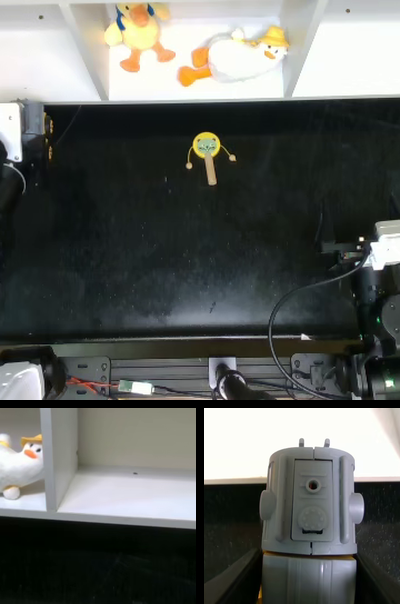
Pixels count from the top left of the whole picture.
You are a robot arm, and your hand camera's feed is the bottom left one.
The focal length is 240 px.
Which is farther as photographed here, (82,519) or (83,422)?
(83,422)

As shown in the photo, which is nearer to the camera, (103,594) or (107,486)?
(103,594)

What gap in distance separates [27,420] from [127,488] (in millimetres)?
200

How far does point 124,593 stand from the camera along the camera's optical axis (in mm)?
309

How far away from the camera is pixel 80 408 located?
0.411 m

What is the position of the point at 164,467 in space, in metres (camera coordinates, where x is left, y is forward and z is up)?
(-0.122, 0.443, 0.071)

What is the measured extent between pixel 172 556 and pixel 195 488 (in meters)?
0.111

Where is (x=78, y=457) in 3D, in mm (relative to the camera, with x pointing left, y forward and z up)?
(35, 450, 89)

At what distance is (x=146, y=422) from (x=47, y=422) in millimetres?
206

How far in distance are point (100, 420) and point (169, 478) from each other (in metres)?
0.153

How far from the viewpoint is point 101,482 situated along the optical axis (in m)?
0.397

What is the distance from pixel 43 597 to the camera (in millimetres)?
303

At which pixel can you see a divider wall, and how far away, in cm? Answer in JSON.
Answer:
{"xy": [57, 438], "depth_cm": 29.9}

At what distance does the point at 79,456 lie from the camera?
45.0 centimetres

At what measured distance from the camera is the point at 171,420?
0.405 metres

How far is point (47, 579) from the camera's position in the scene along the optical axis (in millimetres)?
330

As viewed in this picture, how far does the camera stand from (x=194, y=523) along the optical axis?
11.85 inches

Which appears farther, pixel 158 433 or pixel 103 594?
pixel 158 433
